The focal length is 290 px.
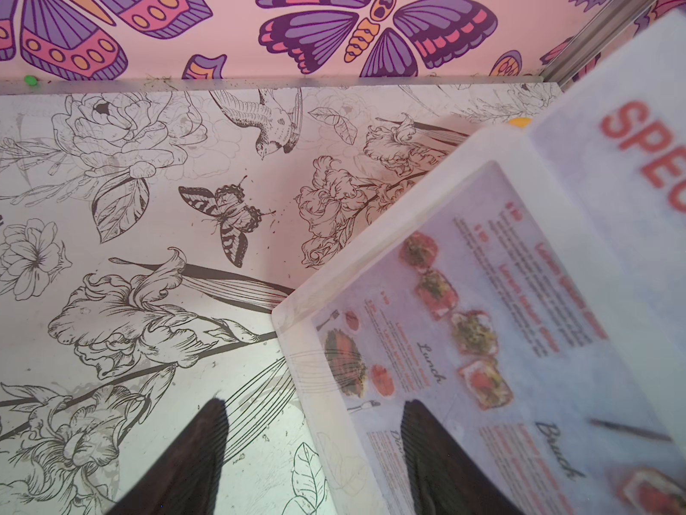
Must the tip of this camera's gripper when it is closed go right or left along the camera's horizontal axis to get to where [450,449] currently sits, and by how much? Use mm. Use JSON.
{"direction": "right", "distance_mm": 35}

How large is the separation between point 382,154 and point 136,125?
276 millimetres

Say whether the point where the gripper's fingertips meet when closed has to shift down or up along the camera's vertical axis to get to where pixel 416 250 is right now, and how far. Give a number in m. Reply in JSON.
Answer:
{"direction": "up", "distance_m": 0.052}

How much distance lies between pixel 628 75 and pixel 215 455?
0.145m

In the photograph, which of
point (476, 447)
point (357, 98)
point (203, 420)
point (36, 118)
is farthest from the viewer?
point (357, 98)

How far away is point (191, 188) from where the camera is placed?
0.904 ft

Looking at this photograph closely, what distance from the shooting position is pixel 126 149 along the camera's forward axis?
0.268 meters

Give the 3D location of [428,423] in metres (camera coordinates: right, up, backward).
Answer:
(0.023, -0.043, -0.083)

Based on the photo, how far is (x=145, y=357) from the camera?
8.64 inches

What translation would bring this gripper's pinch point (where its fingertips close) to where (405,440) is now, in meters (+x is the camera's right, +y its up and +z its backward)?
(0.029, -0.007, -0.002)

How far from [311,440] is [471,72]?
55.8cm

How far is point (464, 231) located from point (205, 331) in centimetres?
21.8

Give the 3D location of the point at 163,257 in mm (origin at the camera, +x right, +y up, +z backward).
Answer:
(-163, 0, -247)

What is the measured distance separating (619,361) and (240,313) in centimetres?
23.7

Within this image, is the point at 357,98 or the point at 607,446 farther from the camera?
the point at 357,98

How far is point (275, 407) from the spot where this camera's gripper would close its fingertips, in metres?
0.165

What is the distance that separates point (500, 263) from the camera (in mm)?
105

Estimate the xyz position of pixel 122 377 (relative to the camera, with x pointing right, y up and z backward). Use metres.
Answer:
(-0.172, -0.087, -0.210)

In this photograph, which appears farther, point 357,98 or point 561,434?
point 357,98

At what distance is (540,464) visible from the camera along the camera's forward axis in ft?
0.356

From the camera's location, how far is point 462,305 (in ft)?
0.386

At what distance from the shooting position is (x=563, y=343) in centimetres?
9.6

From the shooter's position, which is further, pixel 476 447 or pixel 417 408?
pixel 476 447

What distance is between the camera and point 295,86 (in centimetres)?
36.4

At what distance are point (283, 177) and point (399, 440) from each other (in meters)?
0.250

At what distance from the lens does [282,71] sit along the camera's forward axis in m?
0.374

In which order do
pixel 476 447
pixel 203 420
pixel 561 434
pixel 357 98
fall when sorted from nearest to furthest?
1. pixel 203 420
2. pixel 561 434
3. pixel 476 447
4. pixel 357 98
